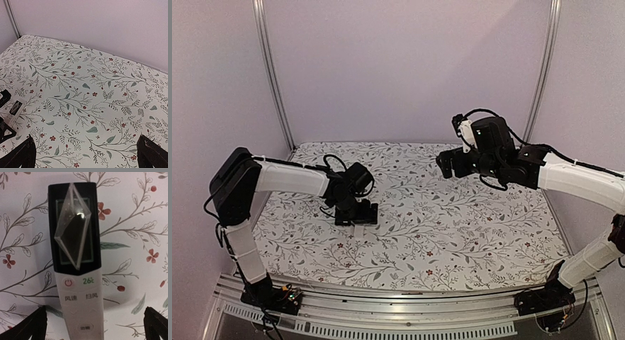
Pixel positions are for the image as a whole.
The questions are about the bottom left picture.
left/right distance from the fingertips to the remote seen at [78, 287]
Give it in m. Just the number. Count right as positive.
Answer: -0.010
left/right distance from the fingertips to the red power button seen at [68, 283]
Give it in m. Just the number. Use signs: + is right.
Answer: -0.016
